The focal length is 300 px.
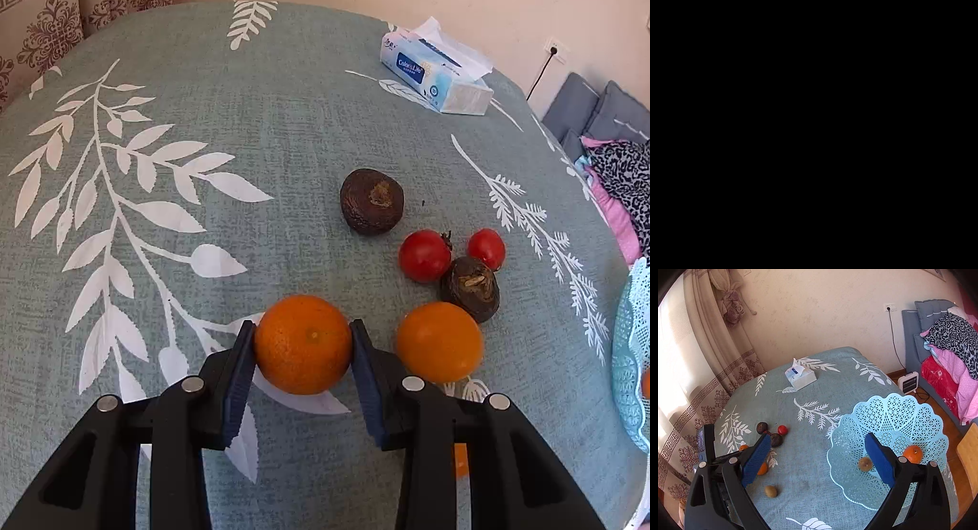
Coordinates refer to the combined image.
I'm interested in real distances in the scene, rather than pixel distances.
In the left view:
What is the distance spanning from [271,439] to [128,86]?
29.1 centimetres

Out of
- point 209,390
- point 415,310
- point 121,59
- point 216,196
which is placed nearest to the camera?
point 209,390

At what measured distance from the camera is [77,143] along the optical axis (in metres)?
0.146

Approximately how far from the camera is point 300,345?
10.0 cm

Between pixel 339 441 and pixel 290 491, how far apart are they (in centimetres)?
3.1

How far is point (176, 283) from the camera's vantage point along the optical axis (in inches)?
5.07

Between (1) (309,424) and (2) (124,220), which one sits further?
(2) (124,220)

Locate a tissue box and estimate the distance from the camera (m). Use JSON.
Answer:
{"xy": [436, 72], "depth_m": 0.240}

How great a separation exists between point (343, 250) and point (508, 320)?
0.119 meters

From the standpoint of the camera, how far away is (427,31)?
269 mm

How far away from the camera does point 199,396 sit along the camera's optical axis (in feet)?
0.230

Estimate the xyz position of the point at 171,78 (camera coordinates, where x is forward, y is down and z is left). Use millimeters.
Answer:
(202, -171, 139)

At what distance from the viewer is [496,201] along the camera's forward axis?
21.7cm

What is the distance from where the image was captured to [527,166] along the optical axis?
26.9cm

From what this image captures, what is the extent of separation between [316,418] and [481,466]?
7.6 centimetres

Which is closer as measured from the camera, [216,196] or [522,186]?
[216,196]

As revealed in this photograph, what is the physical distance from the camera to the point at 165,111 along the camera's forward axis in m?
0.179

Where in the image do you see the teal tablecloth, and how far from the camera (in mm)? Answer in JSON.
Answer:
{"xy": [161, 319], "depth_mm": 119}

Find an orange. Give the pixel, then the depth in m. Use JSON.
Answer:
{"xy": [303, 352], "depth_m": 0.100}

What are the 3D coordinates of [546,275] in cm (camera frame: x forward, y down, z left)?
(19.3, 1.1, -18.3)
